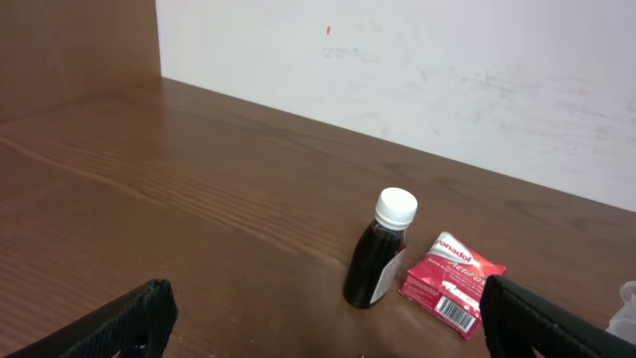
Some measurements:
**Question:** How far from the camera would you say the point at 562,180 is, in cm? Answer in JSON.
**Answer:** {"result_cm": 55.3}

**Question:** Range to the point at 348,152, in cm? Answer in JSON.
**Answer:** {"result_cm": 54.7}

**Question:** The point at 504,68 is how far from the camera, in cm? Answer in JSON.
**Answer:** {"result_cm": 50.1}

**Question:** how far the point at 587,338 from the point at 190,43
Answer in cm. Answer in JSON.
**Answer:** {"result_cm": 72.0}

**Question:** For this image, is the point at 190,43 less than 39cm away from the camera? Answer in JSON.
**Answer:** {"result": false}

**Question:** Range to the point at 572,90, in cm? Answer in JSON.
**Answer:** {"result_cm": 48.7}

